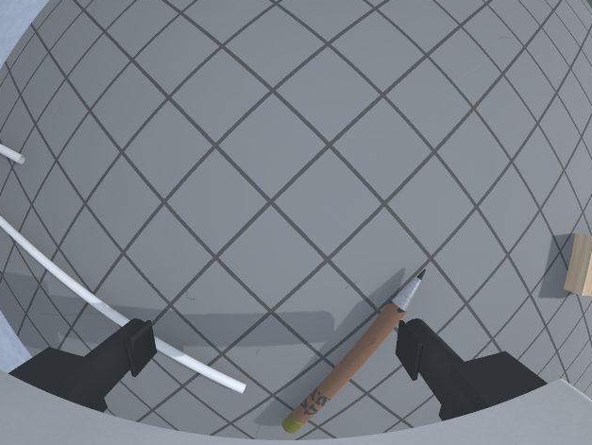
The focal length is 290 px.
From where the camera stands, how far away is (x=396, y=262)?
0.126m

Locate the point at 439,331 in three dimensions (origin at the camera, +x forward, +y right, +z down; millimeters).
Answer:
(130, 74, 56)

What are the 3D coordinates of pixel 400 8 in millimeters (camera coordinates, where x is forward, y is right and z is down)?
(114, 54, -110)

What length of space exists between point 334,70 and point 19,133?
0.197m

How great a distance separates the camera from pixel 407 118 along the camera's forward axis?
0.120m

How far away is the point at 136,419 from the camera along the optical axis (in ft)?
0.448

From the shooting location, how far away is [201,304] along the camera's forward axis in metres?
0.128

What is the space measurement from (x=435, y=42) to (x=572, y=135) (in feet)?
0.368

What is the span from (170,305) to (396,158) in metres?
0.127

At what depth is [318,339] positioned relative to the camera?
130mm

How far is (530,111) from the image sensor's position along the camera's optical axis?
0.118m

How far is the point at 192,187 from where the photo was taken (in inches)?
4.85

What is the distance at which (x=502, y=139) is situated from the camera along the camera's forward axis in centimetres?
12.0

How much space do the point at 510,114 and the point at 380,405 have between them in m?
0.174
